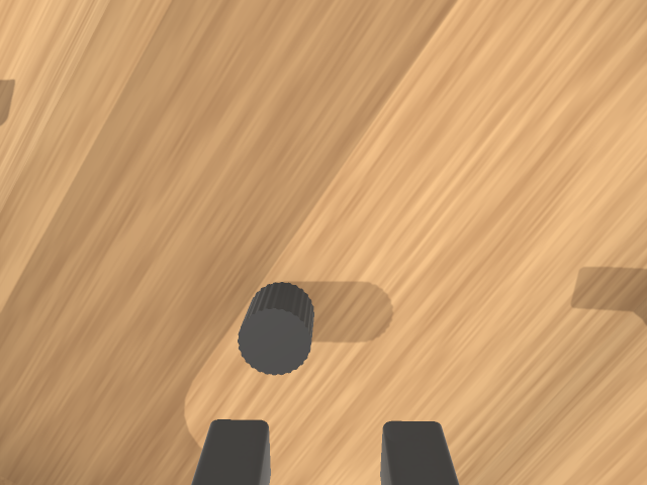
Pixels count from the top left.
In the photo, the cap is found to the left of the gripper.
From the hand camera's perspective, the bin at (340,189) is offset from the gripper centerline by 27mm up.
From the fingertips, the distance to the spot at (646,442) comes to 100mm.
